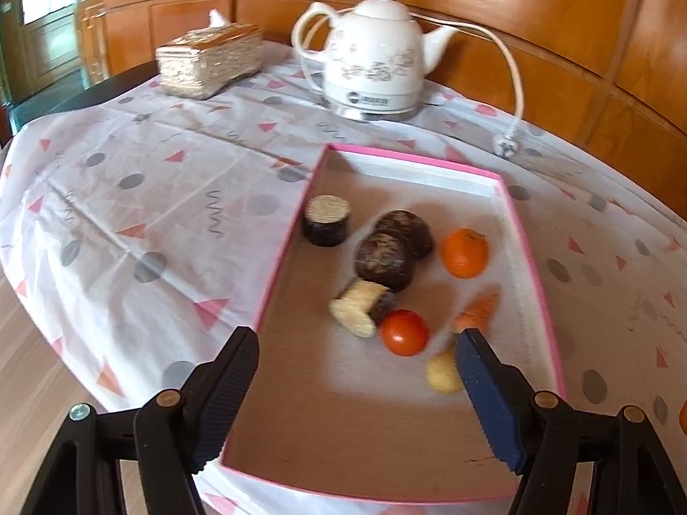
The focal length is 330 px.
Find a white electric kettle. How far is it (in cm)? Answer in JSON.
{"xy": [378, 55], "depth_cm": 38.0}
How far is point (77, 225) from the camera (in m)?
0.24
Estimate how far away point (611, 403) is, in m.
0.18
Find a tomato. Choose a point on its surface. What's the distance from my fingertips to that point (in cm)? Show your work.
Where the fingertips would meet: pixel (355, 328), depth ≈ 13.1 cm
Tomato: pixel (405, 333), depth ≈ 18.9 cm
Ahead = object depth − fingertip depth = 18.9 − 13.1 = 5.8 cm
Right of the fingertips ≈ 3.0 cm
Down from the fingertips ≈ 1.9 cm
Straight-line distance = √(ahead² + right² + down²) = √(5.8² + 3.0² + 1.9²) = 6.8 cm
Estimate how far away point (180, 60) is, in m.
0.42
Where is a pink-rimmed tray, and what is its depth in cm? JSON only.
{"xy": [339, 415], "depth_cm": 17.1}
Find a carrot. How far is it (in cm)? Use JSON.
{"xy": [477, 315], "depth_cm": 20.6}
